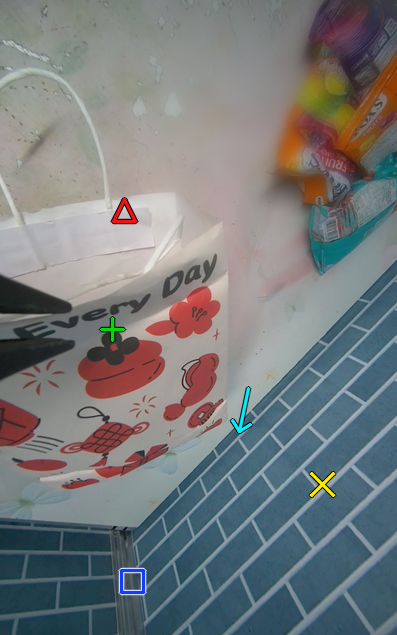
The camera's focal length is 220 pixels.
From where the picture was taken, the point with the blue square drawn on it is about 47.9 centimeters away.
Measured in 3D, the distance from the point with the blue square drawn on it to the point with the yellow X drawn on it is 44.5 centimeters.
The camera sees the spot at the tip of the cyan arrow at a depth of 51.0 centimeters.
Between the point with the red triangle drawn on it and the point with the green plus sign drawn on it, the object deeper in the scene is the point with the red triangle drawn on it.
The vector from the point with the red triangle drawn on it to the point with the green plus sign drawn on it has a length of 16.1 centimeters.
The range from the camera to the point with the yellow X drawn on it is 36.5 centimeters.
